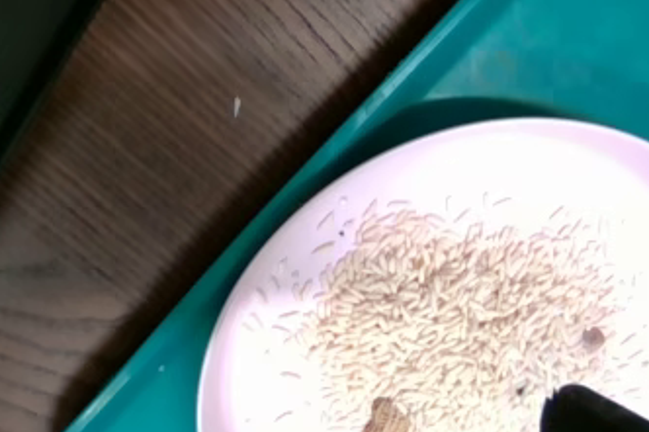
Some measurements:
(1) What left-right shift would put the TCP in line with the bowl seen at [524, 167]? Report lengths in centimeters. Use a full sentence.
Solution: Taken left-right from the claw, the bowl seen at [524, 167] is located 8.4 cm right.
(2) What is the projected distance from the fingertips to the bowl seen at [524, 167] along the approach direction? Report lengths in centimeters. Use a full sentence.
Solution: For the fingertips to be even with the bowl seen at [524, 167], the arm must advance 10.2 cm.
